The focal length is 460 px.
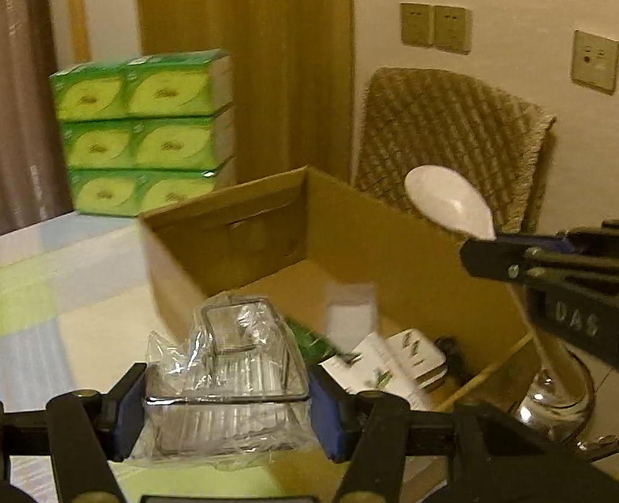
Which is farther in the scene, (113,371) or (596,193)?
(596,193)

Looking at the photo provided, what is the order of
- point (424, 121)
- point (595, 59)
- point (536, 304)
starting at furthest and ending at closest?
1. point (424, 121)
2. point (595, 59)
3. point (536, 304)

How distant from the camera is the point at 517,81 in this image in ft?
2.38

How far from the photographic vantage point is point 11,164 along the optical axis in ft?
4.09

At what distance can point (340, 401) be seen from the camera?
0.11 m

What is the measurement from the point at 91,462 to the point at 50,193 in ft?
5.14

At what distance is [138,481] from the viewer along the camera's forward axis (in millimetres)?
309

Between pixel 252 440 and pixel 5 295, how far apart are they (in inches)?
20.53

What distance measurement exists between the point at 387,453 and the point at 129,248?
1.949ft

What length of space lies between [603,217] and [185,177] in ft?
2.26

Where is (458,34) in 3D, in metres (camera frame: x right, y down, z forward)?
(0.297, -0.411, 0.780)

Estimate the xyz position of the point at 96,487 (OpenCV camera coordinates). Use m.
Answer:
(-0.032, 0.037, 0.059)

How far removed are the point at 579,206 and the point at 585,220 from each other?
0.03 m

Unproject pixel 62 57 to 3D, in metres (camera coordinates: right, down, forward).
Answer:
(-0.710, -0.594, 1.137)

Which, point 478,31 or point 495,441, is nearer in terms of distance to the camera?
point 495,441

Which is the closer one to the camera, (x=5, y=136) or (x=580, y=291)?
(x=580, y=291)

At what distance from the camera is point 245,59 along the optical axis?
79.8 centimetres

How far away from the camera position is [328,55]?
0.93m

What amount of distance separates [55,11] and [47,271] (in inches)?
38.79

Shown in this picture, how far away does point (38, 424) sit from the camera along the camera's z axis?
0.08 metres

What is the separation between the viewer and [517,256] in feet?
0.54

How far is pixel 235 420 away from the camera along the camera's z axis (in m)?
0.14

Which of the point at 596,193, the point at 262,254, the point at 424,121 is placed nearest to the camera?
the point at 262,254
